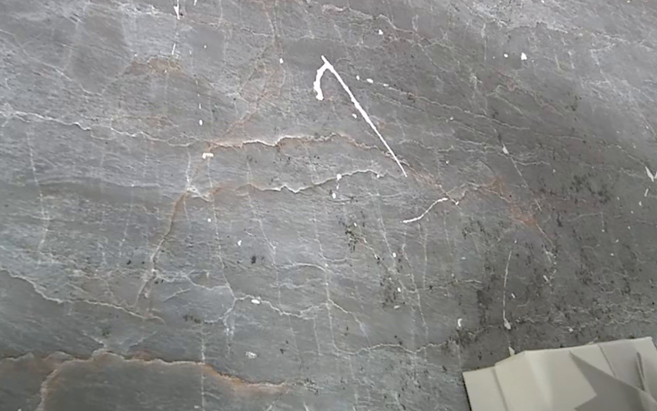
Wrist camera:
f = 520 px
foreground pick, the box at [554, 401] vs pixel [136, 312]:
pixel [136, 312]
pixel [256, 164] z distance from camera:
22.1 centimetres
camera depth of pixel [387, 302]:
22.9 centimetres
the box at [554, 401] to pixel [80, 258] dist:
17.9 centimetres
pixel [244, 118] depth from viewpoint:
22.6 centimetres
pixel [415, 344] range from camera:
22.9 centimetres
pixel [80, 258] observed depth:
17.1 centimetres
